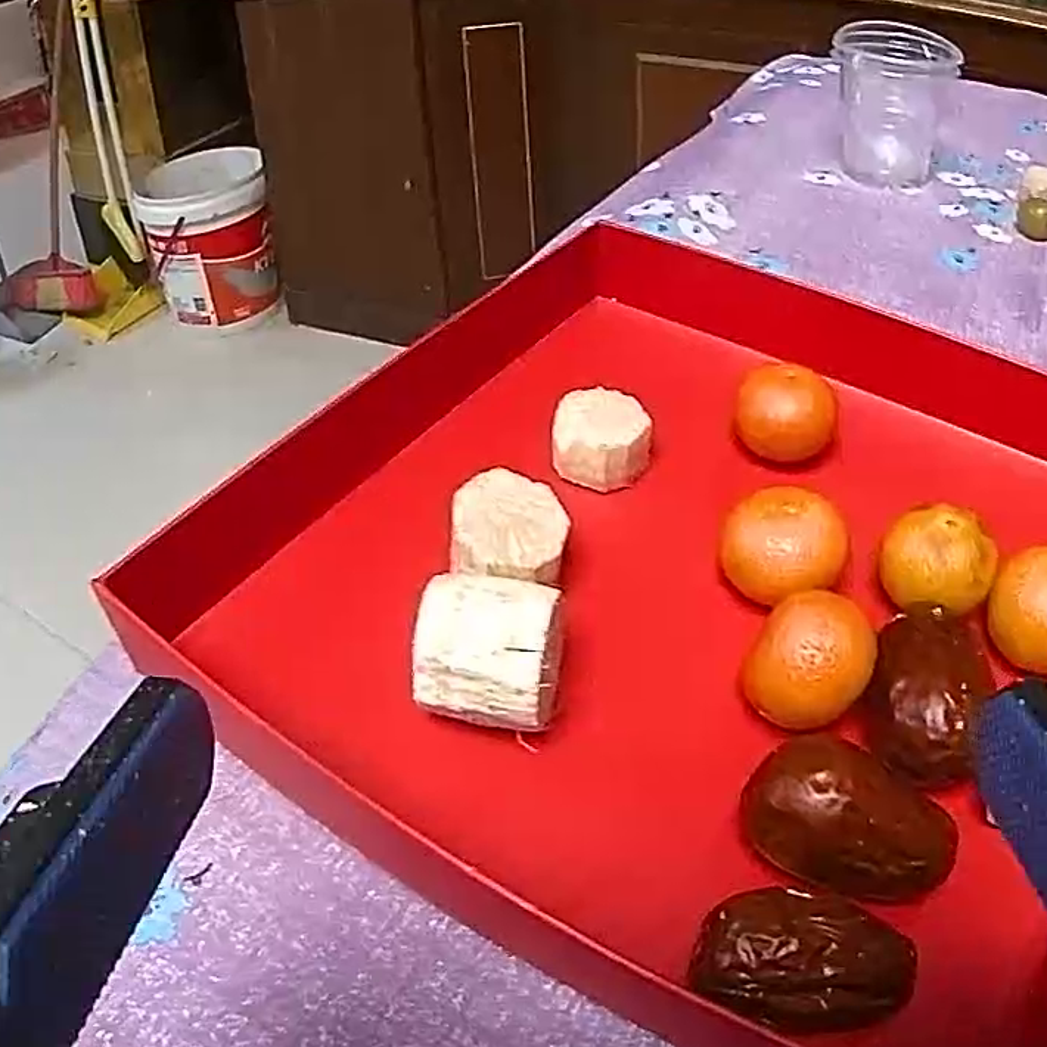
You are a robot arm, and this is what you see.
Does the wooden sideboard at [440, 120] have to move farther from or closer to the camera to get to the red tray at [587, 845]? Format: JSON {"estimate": "closer"}
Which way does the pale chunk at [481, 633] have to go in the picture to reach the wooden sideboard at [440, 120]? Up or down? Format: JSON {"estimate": "up"}
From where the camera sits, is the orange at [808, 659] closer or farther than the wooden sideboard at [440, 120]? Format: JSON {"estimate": "closer"}
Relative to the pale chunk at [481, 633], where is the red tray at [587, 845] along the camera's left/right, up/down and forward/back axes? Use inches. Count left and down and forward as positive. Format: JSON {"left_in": -0.9, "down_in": 1.8, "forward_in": -0.4}
